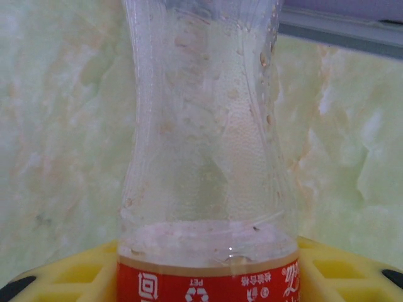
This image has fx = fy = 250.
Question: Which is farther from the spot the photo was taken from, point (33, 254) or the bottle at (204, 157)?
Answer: point (33, 254)

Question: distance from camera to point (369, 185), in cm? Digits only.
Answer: 11.6

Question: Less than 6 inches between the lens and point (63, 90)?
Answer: no

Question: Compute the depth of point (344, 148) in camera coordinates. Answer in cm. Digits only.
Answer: 12.2

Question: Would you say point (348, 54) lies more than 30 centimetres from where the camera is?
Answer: no

